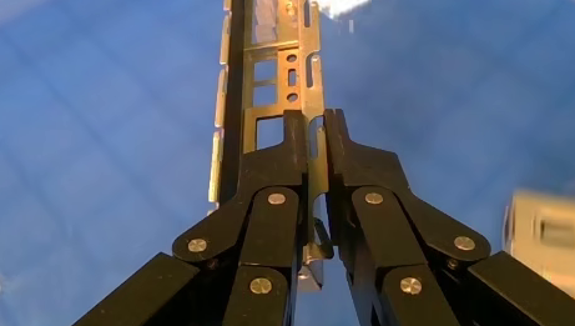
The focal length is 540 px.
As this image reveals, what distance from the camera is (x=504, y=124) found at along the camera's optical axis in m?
0.269

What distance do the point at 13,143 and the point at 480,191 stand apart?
23.7 cm

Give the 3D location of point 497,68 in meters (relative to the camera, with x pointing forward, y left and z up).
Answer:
(0.287, -0.112, 0.051)

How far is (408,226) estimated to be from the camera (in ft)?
0.367

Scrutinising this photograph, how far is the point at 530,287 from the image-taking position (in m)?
0.097

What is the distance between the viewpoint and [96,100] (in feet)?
0.977

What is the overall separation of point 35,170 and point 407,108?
0.630ft

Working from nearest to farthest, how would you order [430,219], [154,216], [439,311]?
[439,311] → [430,219] → [154,216]

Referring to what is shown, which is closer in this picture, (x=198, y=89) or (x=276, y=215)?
(x=276, y=215)

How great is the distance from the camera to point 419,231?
112 mm

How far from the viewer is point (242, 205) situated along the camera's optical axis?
0.401ft

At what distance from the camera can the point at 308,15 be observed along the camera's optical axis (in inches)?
7.37

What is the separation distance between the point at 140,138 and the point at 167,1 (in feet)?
0.337

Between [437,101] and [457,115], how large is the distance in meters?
0.012

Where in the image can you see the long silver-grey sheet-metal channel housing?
(270, 56)

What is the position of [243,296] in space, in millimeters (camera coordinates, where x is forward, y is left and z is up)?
(93, 7, -22)

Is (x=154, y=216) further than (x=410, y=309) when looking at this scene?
Yes

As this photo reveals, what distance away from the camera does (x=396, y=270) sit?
0.321ft
